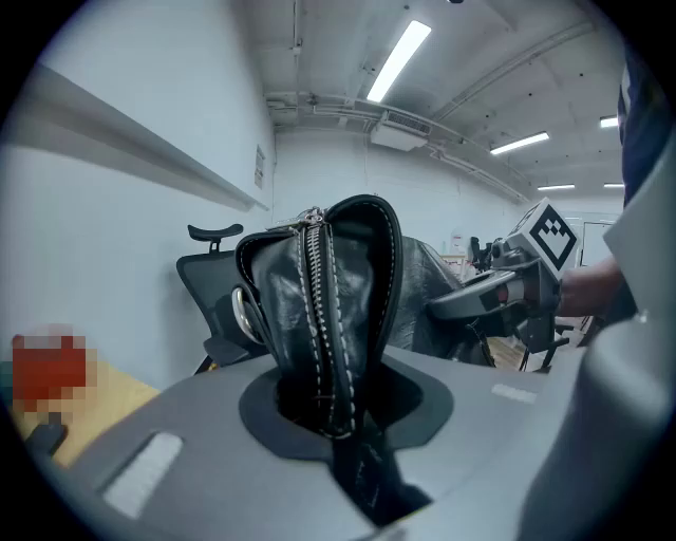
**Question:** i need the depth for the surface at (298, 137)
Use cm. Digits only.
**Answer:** 230

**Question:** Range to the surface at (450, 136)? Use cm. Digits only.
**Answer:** 205

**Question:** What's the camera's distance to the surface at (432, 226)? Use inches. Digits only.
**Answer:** 121

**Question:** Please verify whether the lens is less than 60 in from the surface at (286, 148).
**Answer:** No.

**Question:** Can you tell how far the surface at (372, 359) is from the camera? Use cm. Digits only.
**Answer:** 8

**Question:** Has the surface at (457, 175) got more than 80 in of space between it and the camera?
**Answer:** Yes.

